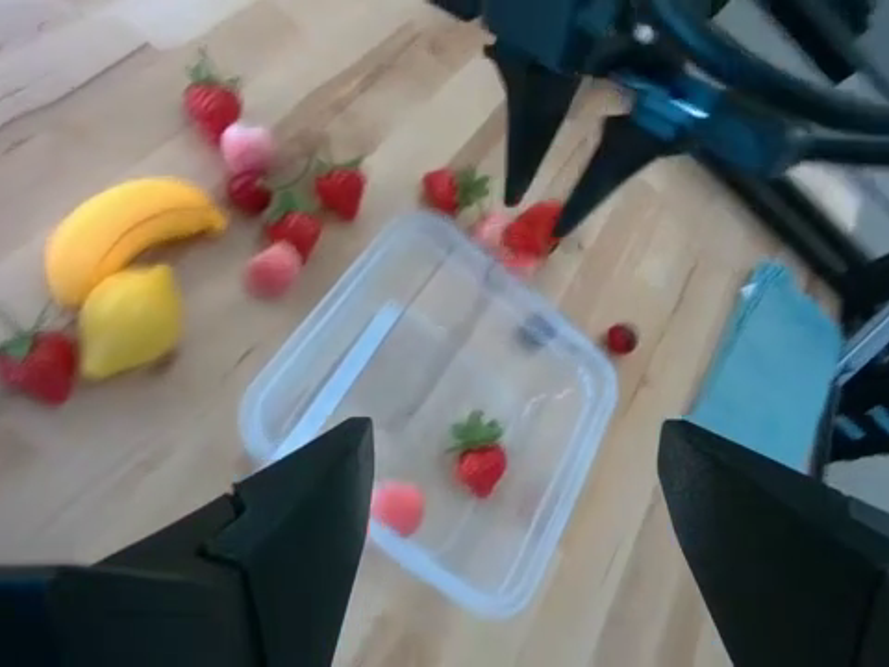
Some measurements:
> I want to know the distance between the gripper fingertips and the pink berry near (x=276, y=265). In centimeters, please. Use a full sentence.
The gap from the gripper tips to the pink berry near (x=276, y=265) is around 26.4cm.
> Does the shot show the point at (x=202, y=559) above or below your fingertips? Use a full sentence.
The point at (x=202, y=559) appears below the fingertips in the shot.
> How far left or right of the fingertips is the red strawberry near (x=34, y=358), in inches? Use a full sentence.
Taken left-right from the claw, the red strawberry near (x=34, y=358) is located 8.1in to the left.
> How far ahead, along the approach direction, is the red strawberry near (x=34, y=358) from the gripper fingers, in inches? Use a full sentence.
To be level with the red strawberry near (x=34, y=358), the gripper must still advance 6.0in.
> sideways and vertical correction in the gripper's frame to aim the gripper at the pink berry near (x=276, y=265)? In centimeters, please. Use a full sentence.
The in-plane displacement from the gripper axis to the pink berry near (x=276, y=265) amounts to 11.7cm to the left and 2.1cm down.
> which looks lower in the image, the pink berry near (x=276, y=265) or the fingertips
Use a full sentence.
The fingertips are lower in the image.
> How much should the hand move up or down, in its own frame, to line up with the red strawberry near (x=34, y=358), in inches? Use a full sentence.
In the gripper's own frame, the vertical correction needed to align with the red strawberry near (x=34, y=358) is 1.8in down.
